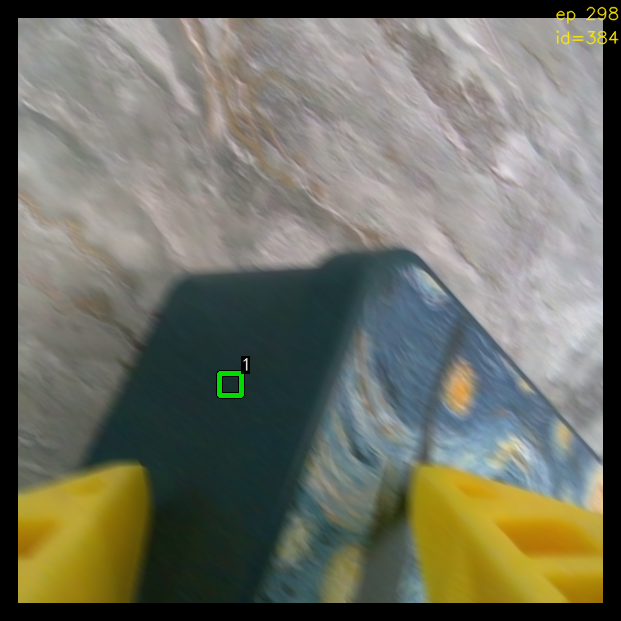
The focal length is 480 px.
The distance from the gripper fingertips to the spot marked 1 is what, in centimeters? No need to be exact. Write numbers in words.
Two centimetres.

